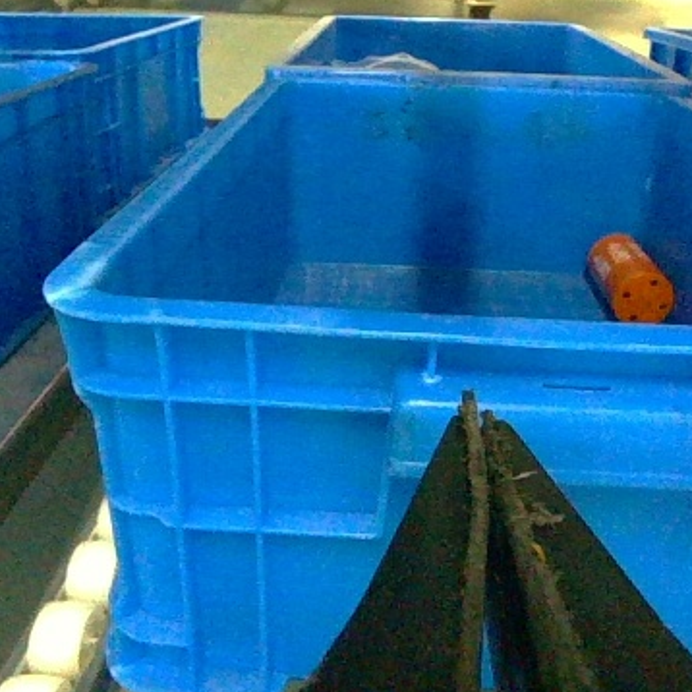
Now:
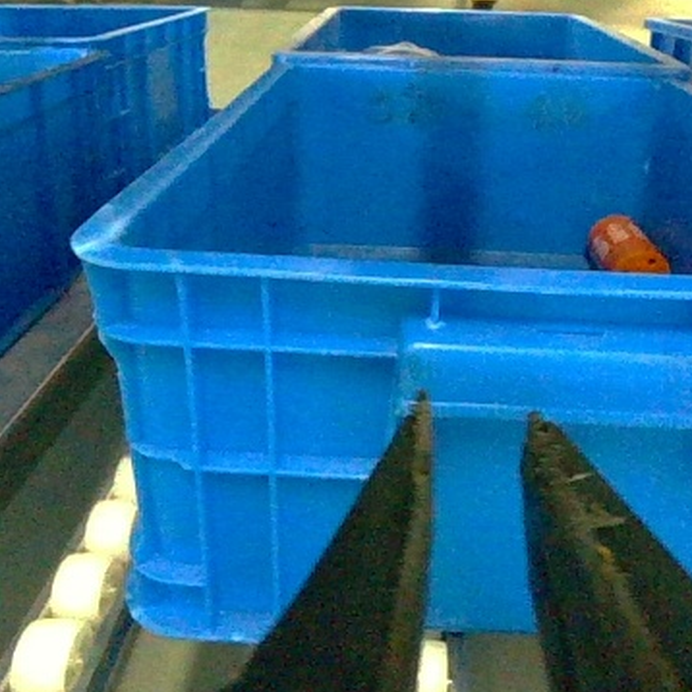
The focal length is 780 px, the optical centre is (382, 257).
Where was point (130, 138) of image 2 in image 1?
[121, 151]
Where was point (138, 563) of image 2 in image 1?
[117, 620]
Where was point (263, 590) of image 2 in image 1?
[250, 650]
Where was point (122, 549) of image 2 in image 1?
[104, 597]
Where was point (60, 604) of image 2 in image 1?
[38, 657]
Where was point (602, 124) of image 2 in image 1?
[603, 141]
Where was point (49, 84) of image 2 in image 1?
[34, 100]
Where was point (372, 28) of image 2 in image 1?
[368, 37]
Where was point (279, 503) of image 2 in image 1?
[266, 562]
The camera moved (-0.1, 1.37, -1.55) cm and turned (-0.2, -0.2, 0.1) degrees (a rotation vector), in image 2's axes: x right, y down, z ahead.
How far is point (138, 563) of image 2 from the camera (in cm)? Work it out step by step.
In image 1: (117, 620)
Lens distortion: small
Without the rotation = (117, 620) rotated by (0.2, 0.2, -0.1) degrees = (121, 617)
Disparity in y = 617 − 563 = 54 px
Pixels from centre = 617 − 257 = 360 px
Depth = (focal length × move down − pixels from centre × move ahead) ÷ disparity = (780 × 1.37 − 360 × (-1.55)) ÷ 54 = (1068.6 − (-558)) ÷ 54 = 1626.6 ÷ 54 = 30.1 cm
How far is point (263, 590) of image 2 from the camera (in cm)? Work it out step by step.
In image 1: (250, 650)
Lens distortion: small
Without the rotation = (250, 650) rotated by (0.2, 0.2, -0.1) degrees = (254, 647)
Disparity in y = 647 − 590 = 57 px
Pixels from centre = 647 − 257 = 390 px
Depth = (focal length × move down − pixels from centre × move ahead) ÷ disparity = (780 × 1.37 − 390 × (-1.55)) ÷ 57 = (1068.6 − (-604.5)) ÷ 57 = 1673.1 ÷ 57 = 29.4 cm
